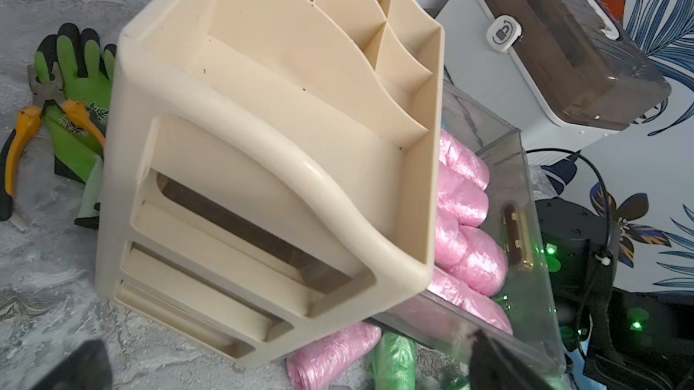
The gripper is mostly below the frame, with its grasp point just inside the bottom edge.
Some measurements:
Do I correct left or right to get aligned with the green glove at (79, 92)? For the green glove at (79, 92), it's left.
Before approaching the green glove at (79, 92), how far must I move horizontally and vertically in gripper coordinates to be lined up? Move 23 cm left and 6 cm down.
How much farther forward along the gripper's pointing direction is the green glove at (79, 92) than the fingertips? Around 33 cm forward.
